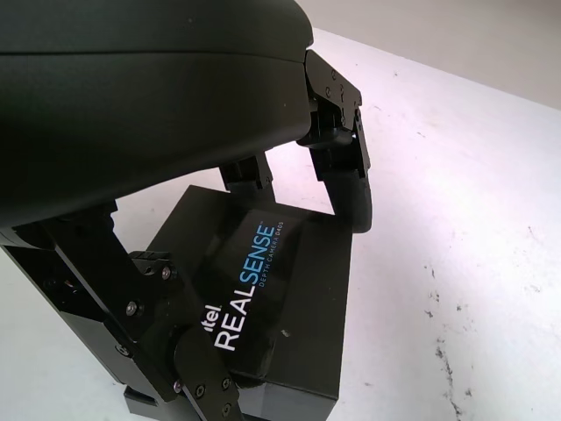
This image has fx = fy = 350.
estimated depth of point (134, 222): 24.2 cm
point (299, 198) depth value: 28.2 cm
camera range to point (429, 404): 19.7 cm
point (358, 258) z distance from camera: 25.5 cm
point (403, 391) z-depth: 19.9 cm
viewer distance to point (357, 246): 26.2 cm
